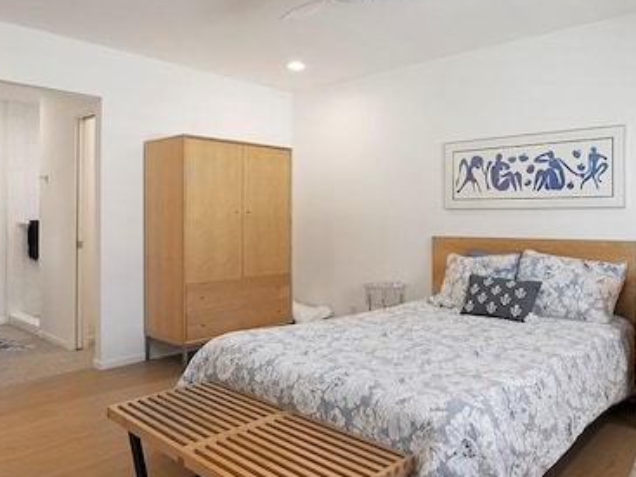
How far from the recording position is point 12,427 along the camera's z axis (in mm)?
3270

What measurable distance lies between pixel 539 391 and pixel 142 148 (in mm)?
3652

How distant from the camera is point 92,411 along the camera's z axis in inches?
137

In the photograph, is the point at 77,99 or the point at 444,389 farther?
the point at 77,99

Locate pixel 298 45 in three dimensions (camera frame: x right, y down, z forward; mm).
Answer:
(-129, -1469, 3941)

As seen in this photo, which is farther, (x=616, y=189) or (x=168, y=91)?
(x=168, y=91)

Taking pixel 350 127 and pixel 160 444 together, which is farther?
pixel 350 127

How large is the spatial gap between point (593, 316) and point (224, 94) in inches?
146

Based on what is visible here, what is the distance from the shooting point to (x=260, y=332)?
2828 millimetres

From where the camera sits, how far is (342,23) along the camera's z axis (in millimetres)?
3440

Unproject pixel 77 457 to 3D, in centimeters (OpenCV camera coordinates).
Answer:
(-116, 107, 285)

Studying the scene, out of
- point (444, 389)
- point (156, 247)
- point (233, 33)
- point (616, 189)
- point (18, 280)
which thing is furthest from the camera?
point (18, 280)

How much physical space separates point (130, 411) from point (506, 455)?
1495 millimetres

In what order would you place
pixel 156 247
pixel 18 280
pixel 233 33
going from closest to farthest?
pixel 233 33 → pixel 156 247 → pixel 18 280

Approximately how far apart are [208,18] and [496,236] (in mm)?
2539

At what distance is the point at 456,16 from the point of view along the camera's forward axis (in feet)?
10.6

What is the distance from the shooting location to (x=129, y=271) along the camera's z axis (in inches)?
177

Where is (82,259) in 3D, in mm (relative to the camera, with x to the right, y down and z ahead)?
(-2072, 168, 5047)

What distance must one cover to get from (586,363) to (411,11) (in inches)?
90.8

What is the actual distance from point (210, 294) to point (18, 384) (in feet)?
4.60

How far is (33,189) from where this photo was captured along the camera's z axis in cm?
640

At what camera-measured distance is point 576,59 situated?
3.33 meters

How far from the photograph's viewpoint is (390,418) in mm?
1832
